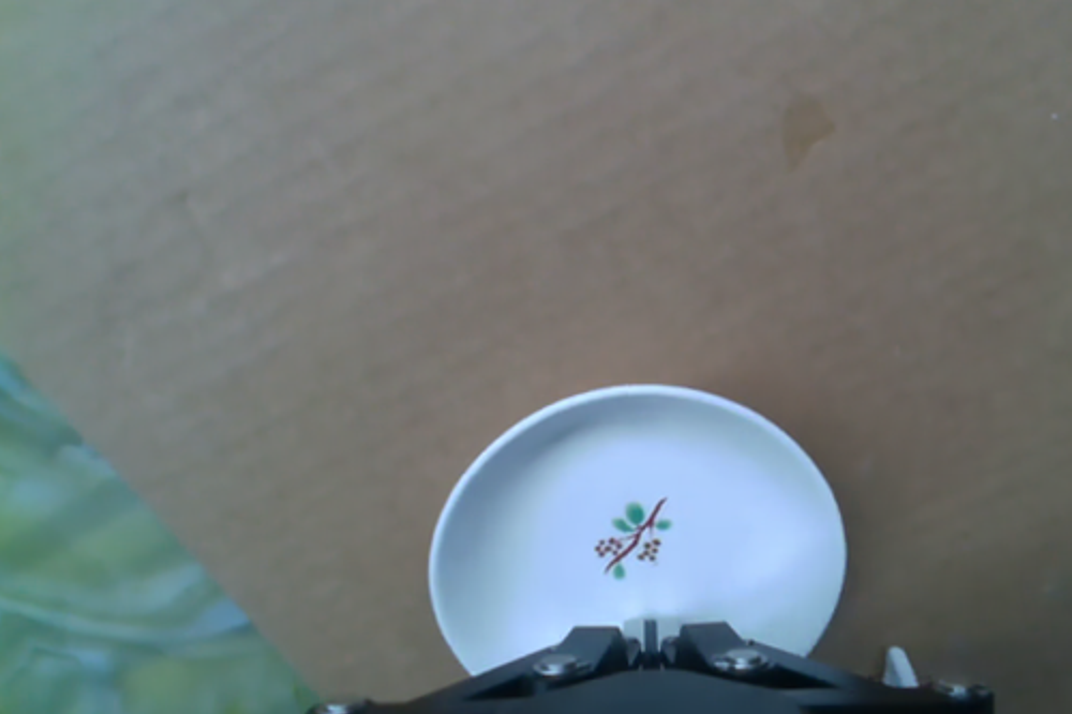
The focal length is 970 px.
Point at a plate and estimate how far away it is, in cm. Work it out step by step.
Location: (642, 509)
Edge pixels: (433, 536), (837, 512)
Apparent span = sqrt((837 - 433)**2 + (536 - 512)**2) = 405 px
True span ~ 9.0 cm
Depth = focal length * true span / apparent span = 970 * 9.0 / 405 = 21.6 cm
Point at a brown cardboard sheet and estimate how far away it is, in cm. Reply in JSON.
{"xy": [927, 217], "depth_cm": 22.6}
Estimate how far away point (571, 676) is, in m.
0.131
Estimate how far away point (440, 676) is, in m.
0.273
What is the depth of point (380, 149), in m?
0.209
